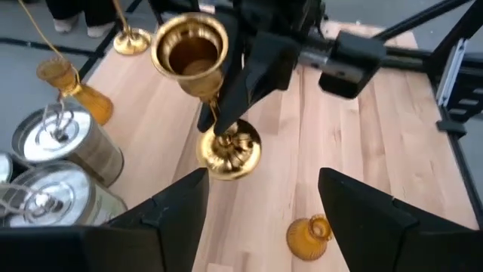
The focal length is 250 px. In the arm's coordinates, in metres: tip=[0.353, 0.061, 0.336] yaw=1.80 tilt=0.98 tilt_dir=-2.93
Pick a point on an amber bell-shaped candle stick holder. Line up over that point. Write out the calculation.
Amber bell-shaped candle stick holder: at (56, 71)
Where the gripper would land: below the picture
Offset right in the picture ~ -0.242 m
Offset up in the picture ~ 0.198 m
Picture right, in the arm's axes = (cos(yaw), sin(yaw)) = (cos(1.80), sin(1.80)) = (-0.227, 0.974)
Picture up, in the arm's axes = (-sin(yaw), cos(yaw)) = (-0.974, -0.227)
Move = offset right * picture right + offset up * picture up = -0.242 * (-0.227, 0.974) + 0.198 * (-0.974, -0.227) = (-0.138, -0.281) m
Goal = tip + move = (0.353, 0.061) + (-0.138, -0.281) = (0.215, -0.220) m
Length of the move = sqrt((-0.138)**2 + (-0.281)**2) = 0.313 m
Lined up already (within 0.02 m)? 0.313 >= 0.02, so no
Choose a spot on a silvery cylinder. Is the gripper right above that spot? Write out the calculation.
Silvery cylinder: at (57, 134)
Where the gripper would land: below the picture
Offset right in the picture ~ -0.198 m
Offset up in the picture ~ 0.101 m
Picture right, in the arm's axes = (cos(yaw), sin(yaw)) = (cos(1.80), sin(1.80)) = (-0.227, 0.974)
Picture up, in the arm's axes = (-sin(yaw), cos(yaw)) = (-0.974, -0.227)
Move = offset right * picture right + offset up * picture up = -0.198 * (-0.227, 0.974) + 0.101 * (-0.974, -0.227) = (-0.053, -0.216) m
Goal = tip + move = (0.353, 0.061) + (-0.053, -0.216) = (0.300, -0.155) m
Length of the move = sqrt((-0.053)**2 + (-0.216)**2) = 0.222 m
Lined up (within 0.02 m)? 0.222 >= 0.02, so no
